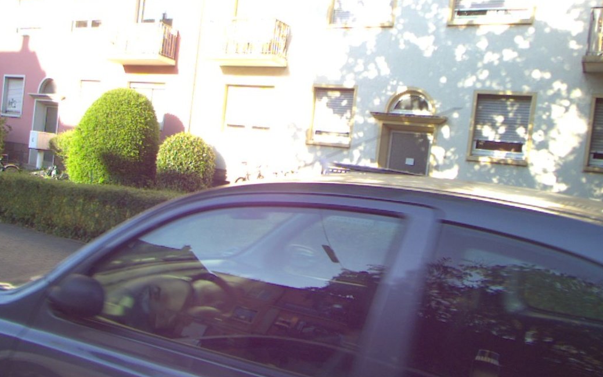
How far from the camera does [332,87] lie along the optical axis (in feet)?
49.1

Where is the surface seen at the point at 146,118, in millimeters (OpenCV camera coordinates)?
(-4374, -1904, 15783)

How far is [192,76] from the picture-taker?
16.9 m

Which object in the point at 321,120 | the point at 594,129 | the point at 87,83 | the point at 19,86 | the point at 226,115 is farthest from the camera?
the point at 19,86

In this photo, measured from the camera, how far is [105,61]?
17.7 metres

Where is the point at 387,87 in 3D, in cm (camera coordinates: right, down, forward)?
(208, -240, 1428)

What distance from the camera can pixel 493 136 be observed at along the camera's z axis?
43.7ft

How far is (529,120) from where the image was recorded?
1297cm

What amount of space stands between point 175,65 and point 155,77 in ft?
2.80

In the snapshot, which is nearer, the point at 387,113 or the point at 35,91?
the point at 387,113

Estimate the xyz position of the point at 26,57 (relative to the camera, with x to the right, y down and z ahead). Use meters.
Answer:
(-10.27, -4.70, 20.65)

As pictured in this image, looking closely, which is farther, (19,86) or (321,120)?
(19,86)

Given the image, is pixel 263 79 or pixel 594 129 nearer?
pixel 594 129

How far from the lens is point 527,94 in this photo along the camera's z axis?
12845mm

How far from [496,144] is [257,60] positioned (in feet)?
20.5

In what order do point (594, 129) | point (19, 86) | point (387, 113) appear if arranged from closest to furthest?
point (594, 129) → point (387, 113) → point (19, 86)

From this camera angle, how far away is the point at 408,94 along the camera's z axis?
14184mm

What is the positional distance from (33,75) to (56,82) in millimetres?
1348

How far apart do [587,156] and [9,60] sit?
1963 centimetres

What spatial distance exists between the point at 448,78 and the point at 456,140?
1.42 m

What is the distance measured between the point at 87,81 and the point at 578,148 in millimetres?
15077

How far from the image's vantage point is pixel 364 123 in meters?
14.5

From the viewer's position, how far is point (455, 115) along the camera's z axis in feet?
44.3
